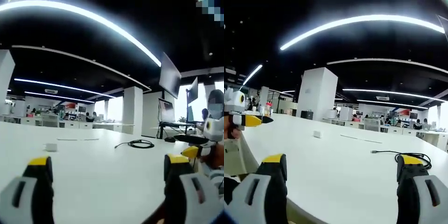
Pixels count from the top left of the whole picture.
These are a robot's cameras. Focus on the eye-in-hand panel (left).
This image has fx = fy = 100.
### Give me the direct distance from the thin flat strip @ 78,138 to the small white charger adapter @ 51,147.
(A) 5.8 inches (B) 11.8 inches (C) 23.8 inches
(B) 11.8 inches

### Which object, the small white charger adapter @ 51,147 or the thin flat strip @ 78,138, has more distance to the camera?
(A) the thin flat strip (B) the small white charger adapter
(A) the thin flat strip

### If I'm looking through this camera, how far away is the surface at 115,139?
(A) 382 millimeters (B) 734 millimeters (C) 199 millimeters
(B) 734 millimeters

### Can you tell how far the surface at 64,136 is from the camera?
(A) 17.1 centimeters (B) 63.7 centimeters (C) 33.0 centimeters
(B) 63.7 centimeters

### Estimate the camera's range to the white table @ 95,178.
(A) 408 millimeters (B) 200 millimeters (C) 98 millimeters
(B) 200 millimeters

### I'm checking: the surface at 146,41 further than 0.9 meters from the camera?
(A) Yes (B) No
(A) Yes

